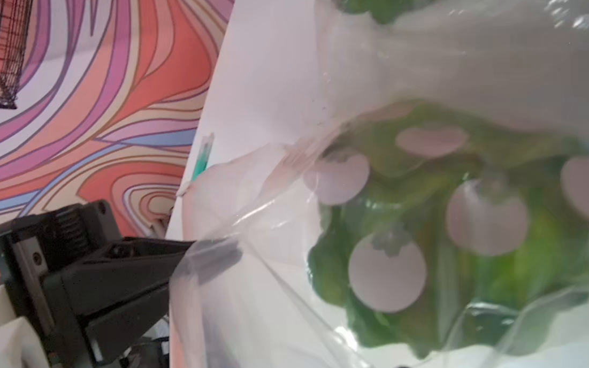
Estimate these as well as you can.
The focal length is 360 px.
From the viewpoint of this photo, point column 122, row 35 is 523mm away.
The distance from the camera to point column 159, row 210 is 667mm.
When point column 132, row 314 and point column 237, row 89 are compared by camera distance, the farther is point column 237, row 89.
Measured from the camera, point column 84, row 359 is 165mm away.
The z-distance from the camera to point column 133, row 22 is 525mm.
The direct distance between point column 159, row 210 and point column 237, row 54 works out to 316mm.
Point column 237, row 89 and point column 133, row 22 sit about 188mm from each other.
